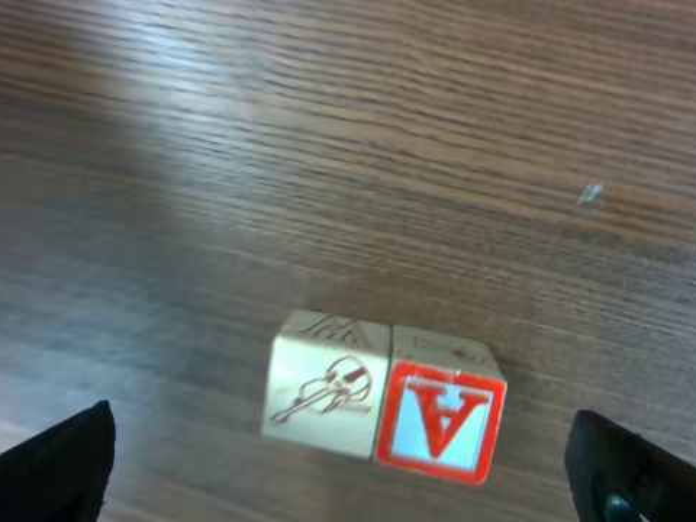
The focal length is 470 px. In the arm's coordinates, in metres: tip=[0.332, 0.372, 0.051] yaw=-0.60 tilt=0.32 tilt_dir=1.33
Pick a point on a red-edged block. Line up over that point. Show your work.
Red-edged block: pixel (442, 403)
Where the gripper would land: (353, 375)
Offset right in the image: about 0.023 m
Offset up in the image: about -0.007 m
Image right, in the arm's axes = (cos(yaw), sin(yaw)) = (cos(-0.60), sin(-0.60)) = (0.825, -0.565)
Image up, in the arm's axes = (-sin(yaw), cos(yaw)) = (0.565, 0.825)
Move = offset right * image right + offset up * image up = 0.023 * (0.825, -0.565) + (-0.007) * (0.565, 0.825) = (0.015, -0.019) m
Target = tip + move = (0.332, 0.372) + (0.015, -0.019) = (0.347, 0.353) m
Distance to move = sqrt(0.015^2 + (-0.019)^2) = 0.024 m
Lined up to begin with (within 0.02 m)? 0.024 >= 0.02, so no
